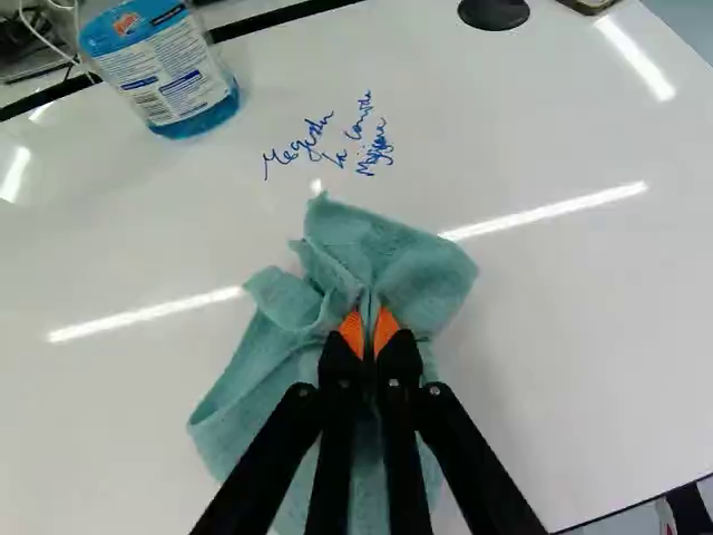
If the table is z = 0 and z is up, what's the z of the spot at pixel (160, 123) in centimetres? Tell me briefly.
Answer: Its height is 2.5 cm.
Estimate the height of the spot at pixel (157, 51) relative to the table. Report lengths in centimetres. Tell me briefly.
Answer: It's 8.3 cm up.
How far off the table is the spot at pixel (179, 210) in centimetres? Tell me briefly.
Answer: Its height is 0.0 cm.
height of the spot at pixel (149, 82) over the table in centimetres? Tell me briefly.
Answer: Its height is 6.5 cm.
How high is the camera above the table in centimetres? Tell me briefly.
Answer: It's 21.6 cm up.
